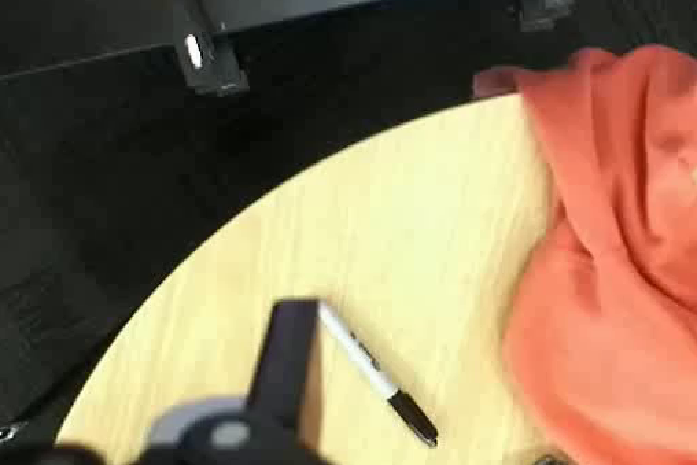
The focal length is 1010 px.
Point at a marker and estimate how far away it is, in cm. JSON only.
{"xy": [340, 332], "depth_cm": 72.6}
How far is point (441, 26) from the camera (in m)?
1.42
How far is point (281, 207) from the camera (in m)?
0.71
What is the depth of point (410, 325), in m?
0.73
